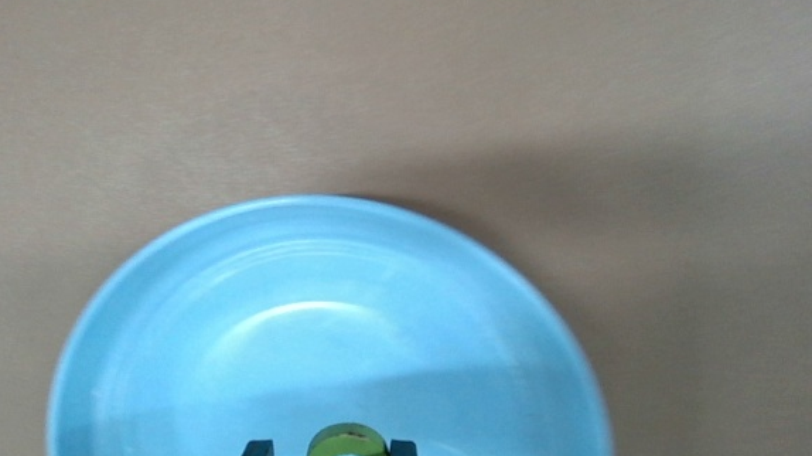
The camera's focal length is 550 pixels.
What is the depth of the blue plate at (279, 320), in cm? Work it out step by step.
Physical size ~ 18.1 cm
Opposite edges: (61, 356), (593, 378)
Apparent size = sqrt((593 - 61)**2 + (378 - 356)**2) = 532 px
Depth = focal length * physical size / apparent size = 550 * 18.1 / 532 = 18.7 cm
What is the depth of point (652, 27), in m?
0.178
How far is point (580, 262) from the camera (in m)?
0.194
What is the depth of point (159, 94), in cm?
19.9
